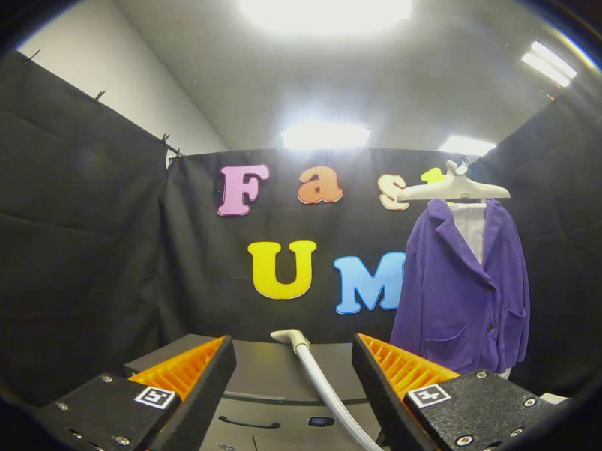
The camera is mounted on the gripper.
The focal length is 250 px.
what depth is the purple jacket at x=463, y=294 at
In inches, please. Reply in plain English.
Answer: About 18.5 inches.
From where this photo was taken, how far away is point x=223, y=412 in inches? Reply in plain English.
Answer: Point x=223, y=412 sits about 11.3 inches away.
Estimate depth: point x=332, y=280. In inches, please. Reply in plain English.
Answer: The camera is 42.0 inches from point x=332, y=280.
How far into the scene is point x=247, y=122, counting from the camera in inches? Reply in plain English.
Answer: I'd estimate 97.1 inches.
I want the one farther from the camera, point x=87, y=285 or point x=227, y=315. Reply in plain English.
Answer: Point x=227, y=315 is the farther one.
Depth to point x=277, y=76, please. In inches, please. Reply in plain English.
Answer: Roughly 70.9 inches from the viewpoint.
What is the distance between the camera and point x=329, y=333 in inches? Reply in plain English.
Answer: Around 38.6 inches.
